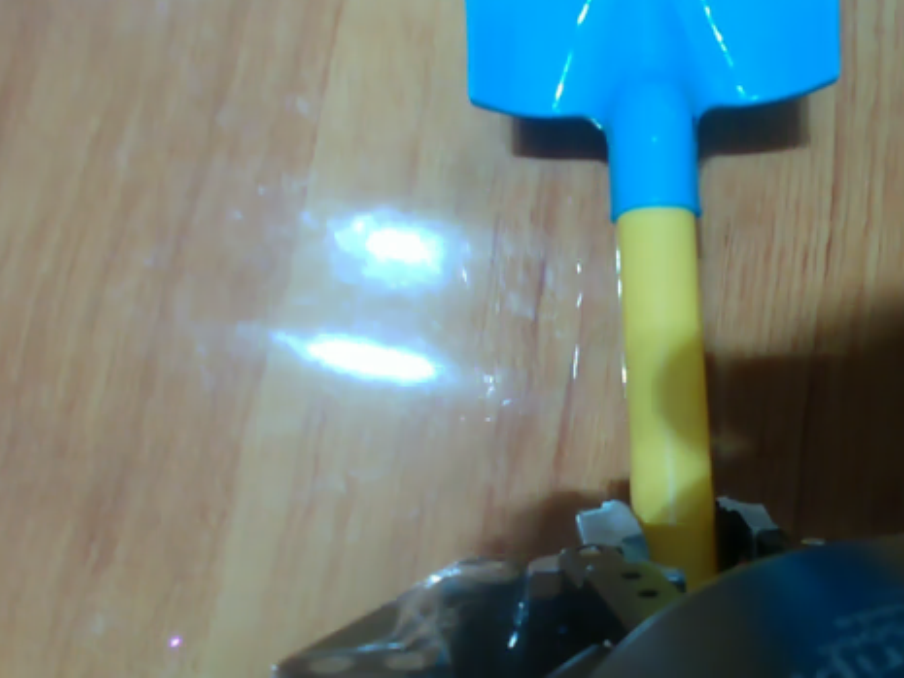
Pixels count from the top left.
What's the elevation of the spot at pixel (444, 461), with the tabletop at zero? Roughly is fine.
About 0 mm.
